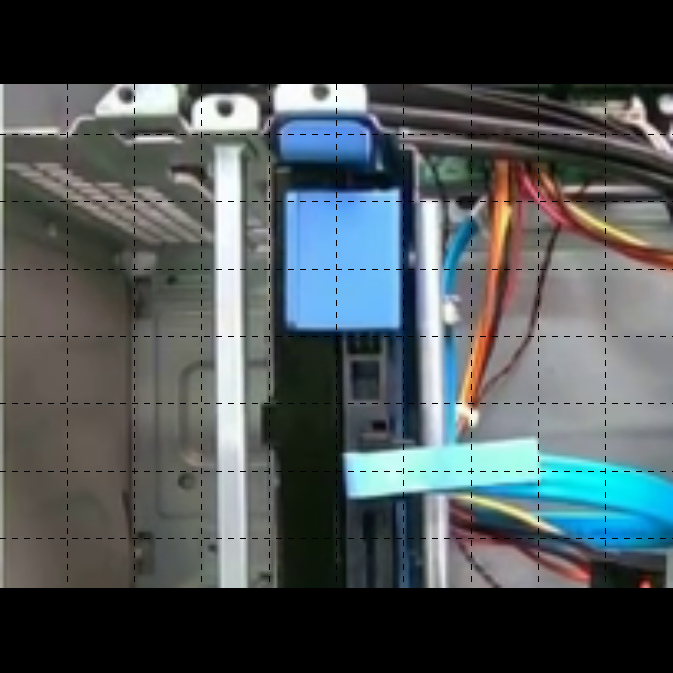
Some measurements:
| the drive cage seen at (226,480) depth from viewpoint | 18 cm |
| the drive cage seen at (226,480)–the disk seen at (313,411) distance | 2 cm |
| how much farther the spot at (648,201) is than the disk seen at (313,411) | 14 cm |
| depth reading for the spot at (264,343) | 19 cm |
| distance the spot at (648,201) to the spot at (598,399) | 7 cm |
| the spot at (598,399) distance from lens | 33 cm |
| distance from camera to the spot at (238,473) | 18 cm |
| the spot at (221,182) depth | 18 cm |
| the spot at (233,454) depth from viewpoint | 18 cm |
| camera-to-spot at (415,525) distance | 18 cm |
